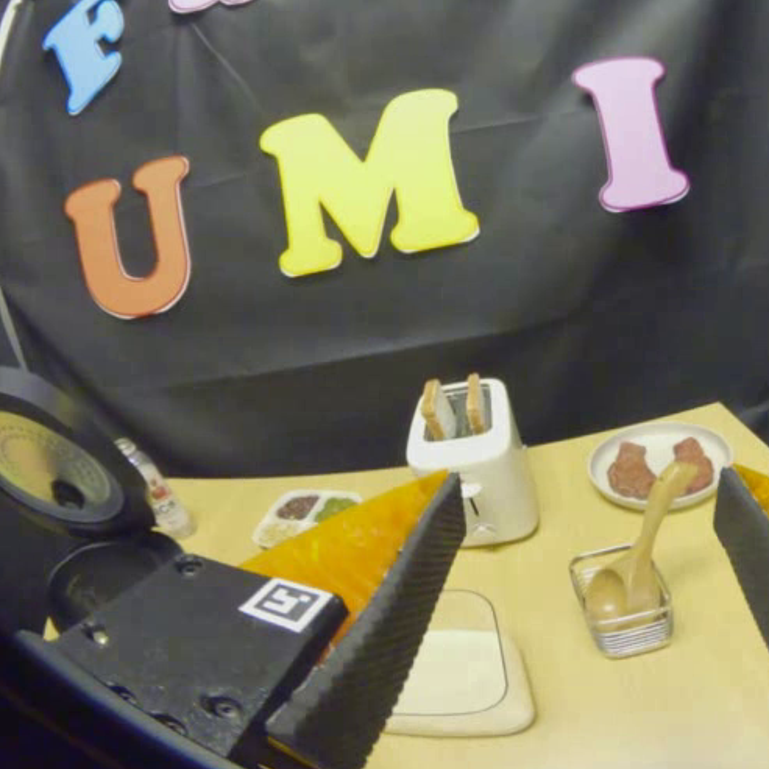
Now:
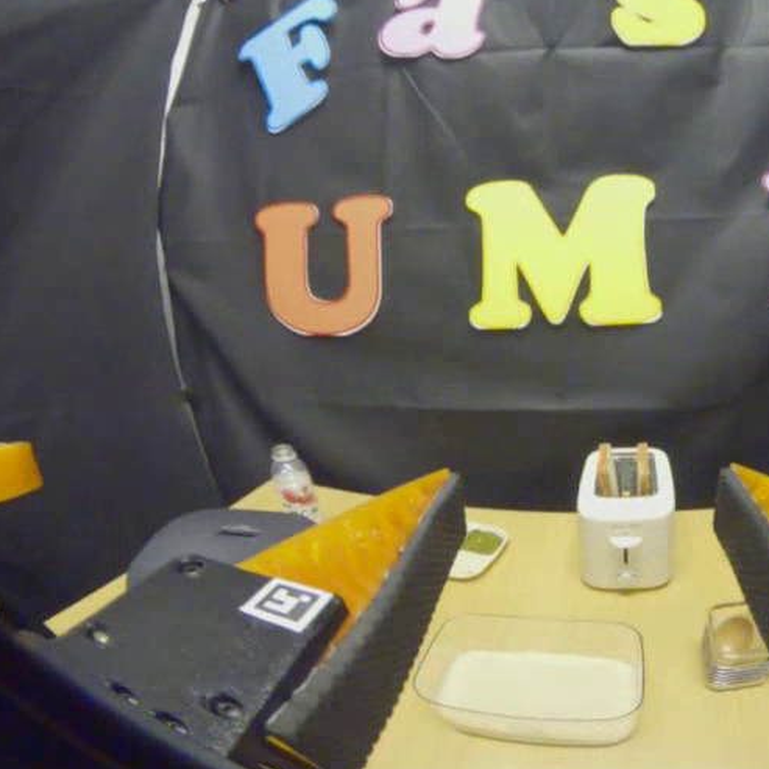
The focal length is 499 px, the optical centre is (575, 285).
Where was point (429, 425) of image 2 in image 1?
[262, 391]
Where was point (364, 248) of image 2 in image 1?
[166, 214]
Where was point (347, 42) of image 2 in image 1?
[140, 10]
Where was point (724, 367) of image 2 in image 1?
[555, 281]
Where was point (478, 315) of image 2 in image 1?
[288, 262]
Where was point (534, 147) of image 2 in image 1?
[326, 77]
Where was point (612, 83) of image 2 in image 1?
[405, 1]
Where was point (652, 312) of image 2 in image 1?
[469, 230]
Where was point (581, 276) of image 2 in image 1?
[387, 202]
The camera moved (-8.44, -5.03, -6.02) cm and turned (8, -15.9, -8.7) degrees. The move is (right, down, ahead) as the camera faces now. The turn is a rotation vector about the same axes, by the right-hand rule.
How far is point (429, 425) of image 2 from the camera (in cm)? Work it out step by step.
In image 1: (262, 391)
Lens distortion: too large to triangulate
Estimated depth ≈ 91.6 cm
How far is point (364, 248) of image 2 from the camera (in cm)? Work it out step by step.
In image 1: (166, 214)
Lens distortion: too large to triangulate
Estimated depth ≈ 91.8 cm
